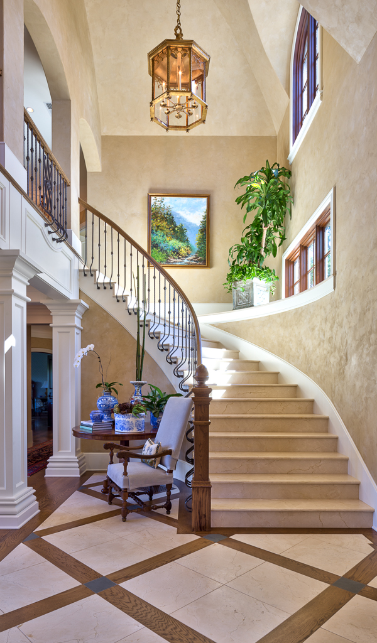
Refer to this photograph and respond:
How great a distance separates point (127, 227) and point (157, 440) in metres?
5.04

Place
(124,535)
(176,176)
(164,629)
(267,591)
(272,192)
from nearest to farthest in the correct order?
(164,629) → (267,591) → (124,535) → (272,192) → (176,176)

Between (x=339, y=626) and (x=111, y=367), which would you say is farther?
(x=111, y=367)

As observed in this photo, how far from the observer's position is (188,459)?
4.38m

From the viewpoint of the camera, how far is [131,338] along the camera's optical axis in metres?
5.72

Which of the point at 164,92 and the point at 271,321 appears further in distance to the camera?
the point at 271,321

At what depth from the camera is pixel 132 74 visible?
26.8 ft

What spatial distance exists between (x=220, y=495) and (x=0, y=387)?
6.69ft

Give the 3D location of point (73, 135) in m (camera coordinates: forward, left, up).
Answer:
(5.68, 1.45, 2.35)

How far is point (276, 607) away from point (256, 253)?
18.0 ft

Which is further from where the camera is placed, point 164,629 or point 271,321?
point 271,321

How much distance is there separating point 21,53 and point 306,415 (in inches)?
169

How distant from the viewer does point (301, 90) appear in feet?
21.7

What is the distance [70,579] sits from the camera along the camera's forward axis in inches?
106

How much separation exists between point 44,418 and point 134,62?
8714 millimetres

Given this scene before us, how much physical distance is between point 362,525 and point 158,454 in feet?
5.79

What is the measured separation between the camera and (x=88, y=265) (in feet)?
24.1

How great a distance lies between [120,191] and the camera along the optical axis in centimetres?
834

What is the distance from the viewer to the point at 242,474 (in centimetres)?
407

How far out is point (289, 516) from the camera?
360cm

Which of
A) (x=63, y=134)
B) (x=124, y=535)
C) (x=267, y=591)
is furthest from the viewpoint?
(x=63, y=134)

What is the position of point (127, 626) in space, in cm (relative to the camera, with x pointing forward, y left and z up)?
(221, 30, -151)

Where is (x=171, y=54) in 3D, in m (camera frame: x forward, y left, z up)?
(4.40, 0.16, 2.62)
